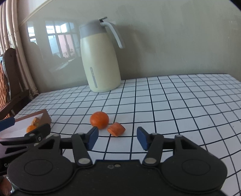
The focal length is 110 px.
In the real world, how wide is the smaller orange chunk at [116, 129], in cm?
I'd say 2.9 cm.
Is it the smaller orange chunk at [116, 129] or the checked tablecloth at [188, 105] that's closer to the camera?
Should be the smaller orange chunk.
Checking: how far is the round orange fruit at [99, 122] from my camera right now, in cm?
It's roughly 23.4 cm from the lens.
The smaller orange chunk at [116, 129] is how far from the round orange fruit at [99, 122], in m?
roughly 0.044 m
